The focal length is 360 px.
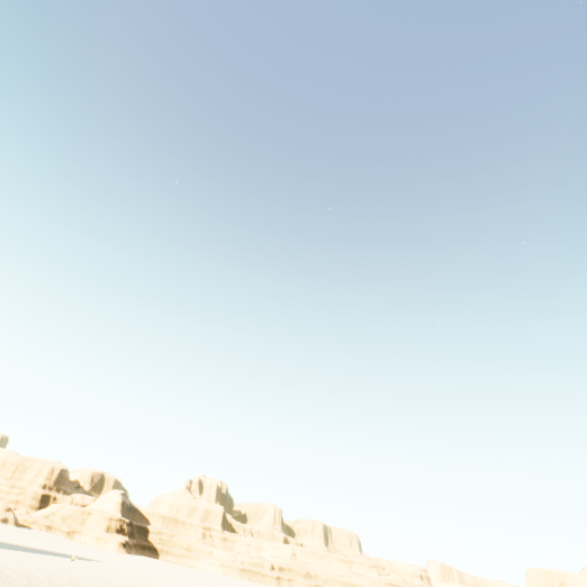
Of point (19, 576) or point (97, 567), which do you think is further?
point (97, 567)

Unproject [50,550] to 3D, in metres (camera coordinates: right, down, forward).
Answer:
(-23.34, 24.71, 34.10)

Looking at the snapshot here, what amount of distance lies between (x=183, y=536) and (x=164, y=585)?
6485cm

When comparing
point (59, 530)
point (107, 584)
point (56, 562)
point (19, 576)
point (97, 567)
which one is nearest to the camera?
point (19, 576)

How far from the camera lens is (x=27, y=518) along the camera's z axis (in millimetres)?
56642

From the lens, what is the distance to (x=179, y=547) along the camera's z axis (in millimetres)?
76922

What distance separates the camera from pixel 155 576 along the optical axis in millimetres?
31874

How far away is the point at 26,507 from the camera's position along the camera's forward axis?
74.8m

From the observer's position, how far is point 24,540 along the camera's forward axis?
4039 centimetres

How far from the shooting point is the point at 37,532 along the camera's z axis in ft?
173

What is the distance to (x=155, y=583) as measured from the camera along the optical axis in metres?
25.9

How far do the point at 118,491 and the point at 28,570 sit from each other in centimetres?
6705

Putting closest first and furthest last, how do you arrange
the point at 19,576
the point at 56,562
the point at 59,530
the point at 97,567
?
1. the point at 19,576
2. the point at 56,562
3. the point at 97,567
4. the point at 59,530

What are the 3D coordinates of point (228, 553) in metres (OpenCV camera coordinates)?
(-14.28, 57.39, 78.59)

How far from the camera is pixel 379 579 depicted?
3085 inches

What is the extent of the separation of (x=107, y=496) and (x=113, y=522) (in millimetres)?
9683

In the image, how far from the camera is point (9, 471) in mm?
78694

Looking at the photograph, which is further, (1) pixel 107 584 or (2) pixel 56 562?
(2) pixel 56 562

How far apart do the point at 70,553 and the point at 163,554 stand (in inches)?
1871

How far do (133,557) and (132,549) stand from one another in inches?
276

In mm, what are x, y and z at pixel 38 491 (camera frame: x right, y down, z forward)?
(-55837, 43715, 78004)

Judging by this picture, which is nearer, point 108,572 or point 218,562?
point 108,572

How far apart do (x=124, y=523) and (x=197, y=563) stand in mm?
19041
